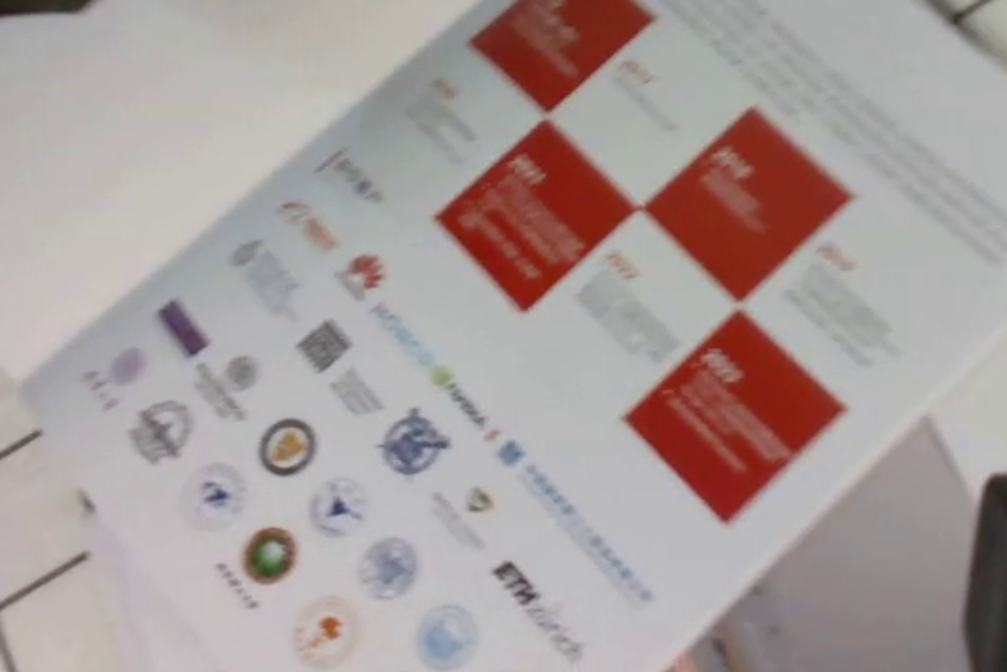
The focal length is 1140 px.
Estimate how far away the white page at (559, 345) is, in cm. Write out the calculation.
Physical span ≈ 29.8 cm
Endpoints: (205, 642), (941, 25)
Span in pixels = √((941 - 205)² + (642 - 25)²) = 960 px
Distance = focal length · physical span / span in pixels = 1140 · 29.8 / 960 = 35.4 cm
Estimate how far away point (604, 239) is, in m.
0.365
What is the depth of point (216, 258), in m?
0.381
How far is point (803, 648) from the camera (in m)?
0.328
